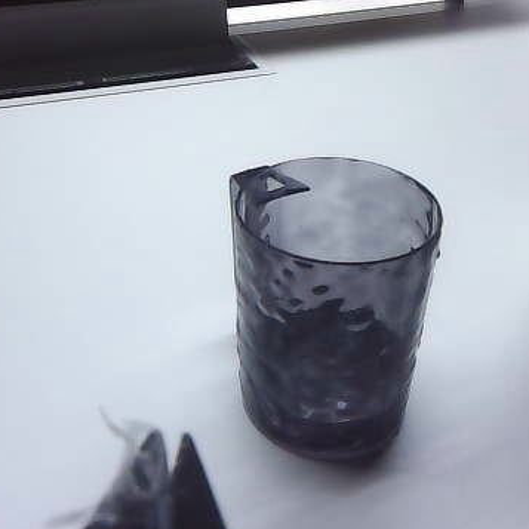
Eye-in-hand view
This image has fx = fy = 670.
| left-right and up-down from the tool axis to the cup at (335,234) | 53 millimeters to the right; 81 millimeters down |
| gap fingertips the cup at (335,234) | 209 millimeters |
